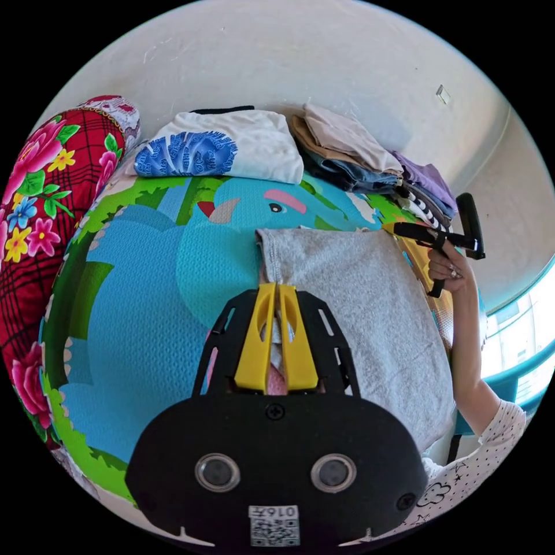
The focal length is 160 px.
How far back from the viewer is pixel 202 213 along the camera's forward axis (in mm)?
231

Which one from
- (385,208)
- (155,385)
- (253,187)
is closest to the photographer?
(155,385)

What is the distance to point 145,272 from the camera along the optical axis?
0.163m

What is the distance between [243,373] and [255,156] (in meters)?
0.361

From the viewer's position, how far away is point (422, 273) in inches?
11.95

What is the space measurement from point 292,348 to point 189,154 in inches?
14.69

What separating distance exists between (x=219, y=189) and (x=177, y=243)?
0.149m

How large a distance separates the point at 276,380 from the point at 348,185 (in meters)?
0.471

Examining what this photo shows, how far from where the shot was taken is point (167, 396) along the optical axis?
0.369ft

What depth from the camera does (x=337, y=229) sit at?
291 mm

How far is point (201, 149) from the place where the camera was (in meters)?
0.233

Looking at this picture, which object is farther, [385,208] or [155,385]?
[385,208]

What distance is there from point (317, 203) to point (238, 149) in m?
0.200

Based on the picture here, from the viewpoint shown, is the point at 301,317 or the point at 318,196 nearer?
the point at 301,317

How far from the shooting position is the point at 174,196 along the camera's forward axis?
0.771 ft

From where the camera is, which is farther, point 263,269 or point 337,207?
point 337,207

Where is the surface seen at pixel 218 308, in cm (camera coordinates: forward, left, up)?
(17.0, 6.6, -2.8)

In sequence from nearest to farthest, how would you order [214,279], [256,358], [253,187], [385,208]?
[256,358] < [214,279] < [253,187] < [385,208]

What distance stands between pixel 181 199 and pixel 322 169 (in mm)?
349

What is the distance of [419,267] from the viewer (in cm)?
31.0

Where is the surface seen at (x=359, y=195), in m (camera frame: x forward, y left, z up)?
(0.404, -0.239, 0.257)

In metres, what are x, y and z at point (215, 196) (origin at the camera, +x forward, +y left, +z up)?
(0.257, 0.114, 0.155)

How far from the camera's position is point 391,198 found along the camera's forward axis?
486mm
